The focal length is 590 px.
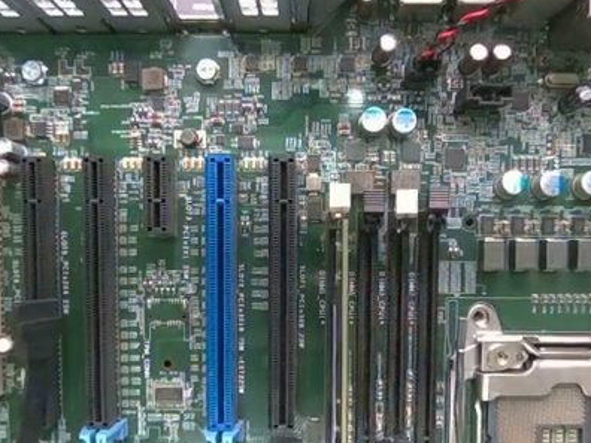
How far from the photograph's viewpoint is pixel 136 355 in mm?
200

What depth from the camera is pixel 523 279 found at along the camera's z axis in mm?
198

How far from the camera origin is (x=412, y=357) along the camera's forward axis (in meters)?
0.197

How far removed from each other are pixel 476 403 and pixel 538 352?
0.087 ft

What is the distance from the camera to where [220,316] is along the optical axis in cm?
19.4

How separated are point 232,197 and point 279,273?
0.030 m

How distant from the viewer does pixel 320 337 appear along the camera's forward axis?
199 mm

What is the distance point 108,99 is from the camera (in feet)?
0.668

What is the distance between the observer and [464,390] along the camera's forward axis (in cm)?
19.5

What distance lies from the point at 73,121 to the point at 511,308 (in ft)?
0.531

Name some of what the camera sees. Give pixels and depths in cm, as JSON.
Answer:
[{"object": "motherboard", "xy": [169, 136], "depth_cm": 20.3}, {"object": "socket", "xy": [567, 434], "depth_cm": 19.4}, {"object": "ram", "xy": [341, 330], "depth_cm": 19.7}]

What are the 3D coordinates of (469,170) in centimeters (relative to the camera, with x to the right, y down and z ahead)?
(5.9, -1.7, 20.0)

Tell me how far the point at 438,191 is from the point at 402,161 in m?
0.023

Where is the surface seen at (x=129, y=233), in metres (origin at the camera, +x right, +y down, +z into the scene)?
(-0.057, 0.004, 0.202)

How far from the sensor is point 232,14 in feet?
0.623
